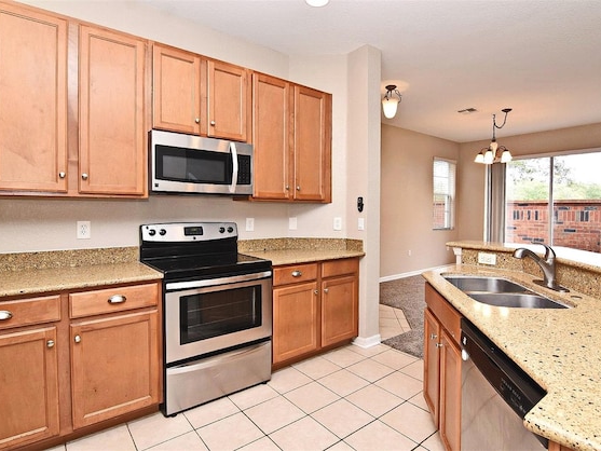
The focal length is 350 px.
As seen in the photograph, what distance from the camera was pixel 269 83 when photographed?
2.92m

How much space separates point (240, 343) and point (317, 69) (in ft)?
8.56

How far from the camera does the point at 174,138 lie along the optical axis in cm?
244

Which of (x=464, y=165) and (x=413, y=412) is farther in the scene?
(x=464, y=165)

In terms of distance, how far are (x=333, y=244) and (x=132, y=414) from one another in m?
2.05

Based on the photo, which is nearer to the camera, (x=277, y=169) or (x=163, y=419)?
(x=163, y=419)

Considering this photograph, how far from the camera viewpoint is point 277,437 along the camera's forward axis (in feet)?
6.35

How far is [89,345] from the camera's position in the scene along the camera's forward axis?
1.92m

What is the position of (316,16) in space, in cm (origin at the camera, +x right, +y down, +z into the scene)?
(13, -162, 269)

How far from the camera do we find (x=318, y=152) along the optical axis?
324 cm

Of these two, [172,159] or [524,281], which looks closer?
[524,281]

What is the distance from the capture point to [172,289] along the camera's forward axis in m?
2.13

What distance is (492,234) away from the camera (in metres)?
6.78

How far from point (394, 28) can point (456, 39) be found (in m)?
0.63

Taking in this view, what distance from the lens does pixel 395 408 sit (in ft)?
7.19

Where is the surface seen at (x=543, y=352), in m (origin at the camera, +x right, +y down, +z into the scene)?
(0.70, 0.37, 0.98)

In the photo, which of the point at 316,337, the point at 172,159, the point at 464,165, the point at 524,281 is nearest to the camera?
the point at 524,281

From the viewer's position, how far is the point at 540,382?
0.83 meters

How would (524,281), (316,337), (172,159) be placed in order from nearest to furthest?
(524,281)
(172,159)
(316,337)

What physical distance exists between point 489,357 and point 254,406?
163 centimetres

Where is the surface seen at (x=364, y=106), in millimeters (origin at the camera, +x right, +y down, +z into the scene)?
(582, -1083, 3136)

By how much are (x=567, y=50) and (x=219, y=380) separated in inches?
162

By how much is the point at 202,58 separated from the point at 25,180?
139cm
